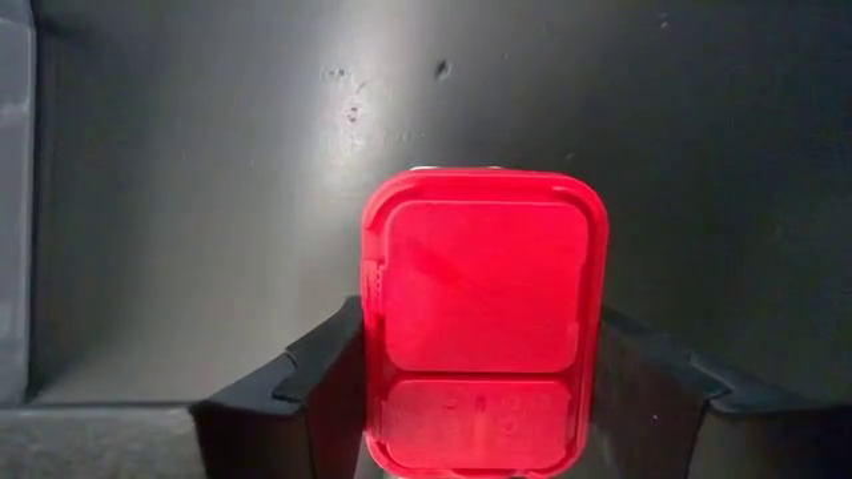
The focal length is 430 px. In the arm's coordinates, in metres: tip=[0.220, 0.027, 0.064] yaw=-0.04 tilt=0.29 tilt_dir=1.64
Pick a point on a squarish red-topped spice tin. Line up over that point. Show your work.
Squarish red-topped spice tin: at (482, 285)
Spot straight below the gripper: (469, 318)
Offset right in the image ≈ 0.001 m
Offset up in the image ≈ 0.012 m
Image right, in the arm's axes = (cos(yaw), sin(yaw)) = (cos(-0.04), sin(-0.04)) = (0.999, -0.040)
Image up, in the arm's axes = (-sin(yaw), cos(yaw)) = (0.040, 0.999)
Move = offset right * image right + offset up * image up = 0.001 * (0.999, -0.040) + 0.012 * (0.040, 0.999) = (0.001, 0.012) m
Target = tip + move = (0.220, 0.027) + (0.001, 0.012) = (0.221, 0.039) m
Length of the move = sqrt(0.001^2 + 0.012^2) = 0.012 m
Lined up before the move (within 0.02 m)? 0.012 < 0.02, so yes
